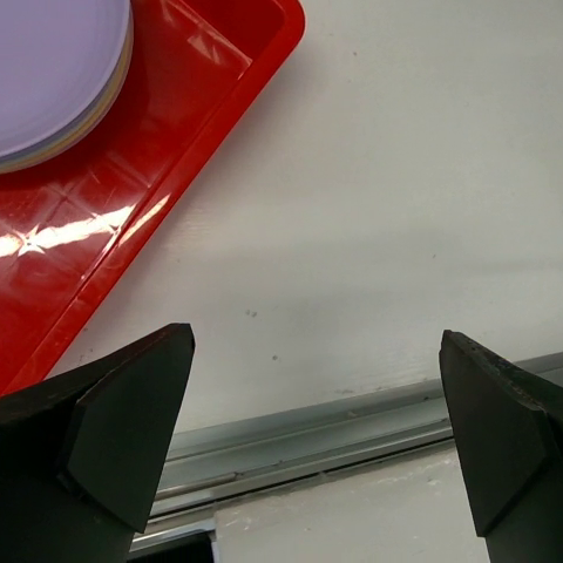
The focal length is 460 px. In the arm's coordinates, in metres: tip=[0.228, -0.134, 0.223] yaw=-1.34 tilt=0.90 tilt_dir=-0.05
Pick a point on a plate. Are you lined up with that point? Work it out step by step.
Plate: at (35, 59)
Spot straight below the gripper: (235, 298)
Error right in the picture: about -0.119 m
Error up in the picture: about 0.141 m
Picture right, in the arm's axes = (cos(yaw), sin(yaw)) = (cos(-1.34), sin(-1.34)) = (0.229, -0.973)
Picture up, in the arm's axes = (-sin(yaw), cos(yaw)) = (0.973, 0.229)
Move = error right * picture right + error up * picture up = -0.119 * (0.229, -0.973) + 0.141 * (0.973, 0.229) = (0.110, 0.148) m
Target = tip + move = (0.228, -0.134) + (0.110, 0.148) = (0.338, 0.014) m
Length of the move = sqrt(0.110^2 + 0.148^2) = 0.184 m
Lined up (within 0.02 m)? 0.184 >= 0.02, so no
